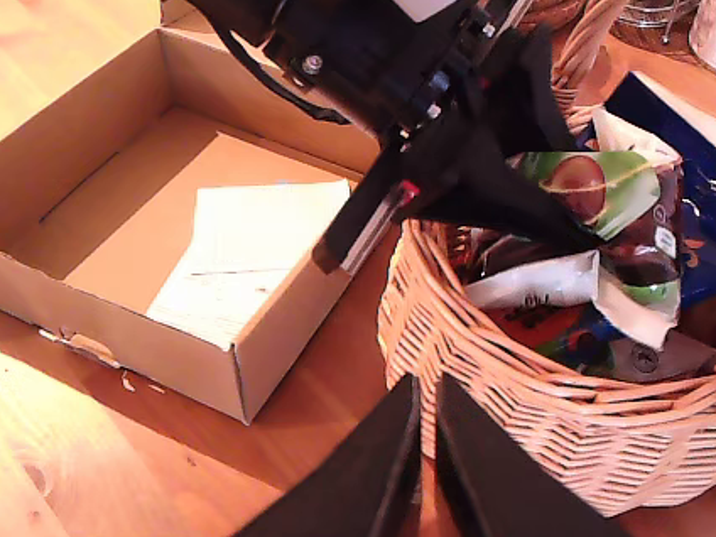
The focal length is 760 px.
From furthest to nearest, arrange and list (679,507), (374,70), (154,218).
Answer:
(154,218) > (679,507) > (374,70)

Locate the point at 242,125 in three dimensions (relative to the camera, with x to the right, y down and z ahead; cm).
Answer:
(-8.3, -10.3, 55.6)

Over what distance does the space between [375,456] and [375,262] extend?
1.260ft

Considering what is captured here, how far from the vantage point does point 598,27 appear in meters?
0.322

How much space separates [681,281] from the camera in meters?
0.302

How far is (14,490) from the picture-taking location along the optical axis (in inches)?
15.43

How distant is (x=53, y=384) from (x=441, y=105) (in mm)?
272

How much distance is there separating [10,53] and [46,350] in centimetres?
29.6

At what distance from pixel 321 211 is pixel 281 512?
0.422 m

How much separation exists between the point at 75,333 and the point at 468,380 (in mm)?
223

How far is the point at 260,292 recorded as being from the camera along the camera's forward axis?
46.6 centimetres

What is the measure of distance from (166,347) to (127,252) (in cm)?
13.3

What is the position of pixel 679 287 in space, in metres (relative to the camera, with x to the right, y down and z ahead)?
(0.128, 0.008, 0.298)

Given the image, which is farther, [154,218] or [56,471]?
[154,218]

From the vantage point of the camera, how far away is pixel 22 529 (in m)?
0.380

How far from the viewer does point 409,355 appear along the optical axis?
13.50 inches

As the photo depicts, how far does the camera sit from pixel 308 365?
434mm

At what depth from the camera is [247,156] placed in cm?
54.2

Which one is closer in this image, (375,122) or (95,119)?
(375,122)

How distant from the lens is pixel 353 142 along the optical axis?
1.666 ft

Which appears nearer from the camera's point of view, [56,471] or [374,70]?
[374,70]

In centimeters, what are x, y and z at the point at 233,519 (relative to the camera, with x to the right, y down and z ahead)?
(-5.9, 12.0, 38.0)

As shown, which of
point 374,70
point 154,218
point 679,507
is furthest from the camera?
point 154,218
